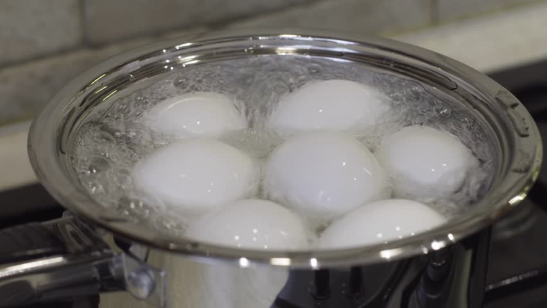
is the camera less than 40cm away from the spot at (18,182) Nope
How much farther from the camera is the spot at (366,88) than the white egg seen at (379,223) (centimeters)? Approx. 9.6cm
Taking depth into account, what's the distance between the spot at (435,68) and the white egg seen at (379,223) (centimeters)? Approx. 10.8cm
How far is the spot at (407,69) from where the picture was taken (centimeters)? Approx. 53.0cm
